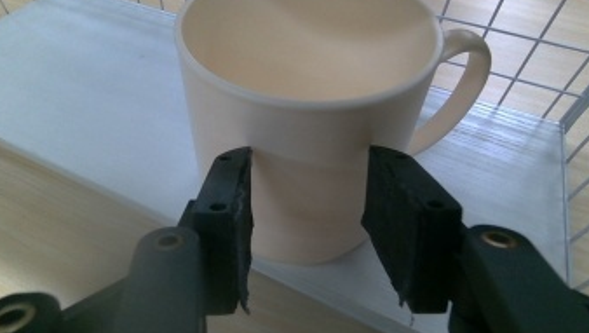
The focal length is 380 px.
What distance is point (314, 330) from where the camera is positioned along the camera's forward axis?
0.162 meters

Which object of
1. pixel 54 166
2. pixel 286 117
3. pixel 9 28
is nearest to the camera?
pixel 286 117

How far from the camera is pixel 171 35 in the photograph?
0.271 m

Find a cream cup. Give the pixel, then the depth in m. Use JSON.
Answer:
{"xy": [309, 121], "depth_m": 0.090}

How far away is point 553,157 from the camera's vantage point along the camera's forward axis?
0.694 feet

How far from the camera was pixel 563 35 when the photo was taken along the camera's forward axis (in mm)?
328

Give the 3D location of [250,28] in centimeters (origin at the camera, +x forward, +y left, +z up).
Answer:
(16.9, 2.0, 6.2)

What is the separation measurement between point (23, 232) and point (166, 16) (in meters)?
0.188

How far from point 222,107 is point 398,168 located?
0.045m

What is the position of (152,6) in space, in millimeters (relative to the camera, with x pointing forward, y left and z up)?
(330, 128, 144)

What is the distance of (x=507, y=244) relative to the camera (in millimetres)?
70

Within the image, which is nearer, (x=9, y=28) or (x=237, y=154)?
(x=237, y=154)

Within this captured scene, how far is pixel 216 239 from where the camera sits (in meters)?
0.072

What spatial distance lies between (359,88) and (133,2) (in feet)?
0.747

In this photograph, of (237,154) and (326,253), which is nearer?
(237,154)

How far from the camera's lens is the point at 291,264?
163mm

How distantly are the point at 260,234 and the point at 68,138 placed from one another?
0.429ft

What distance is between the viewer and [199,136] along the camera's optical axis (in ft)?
0.417
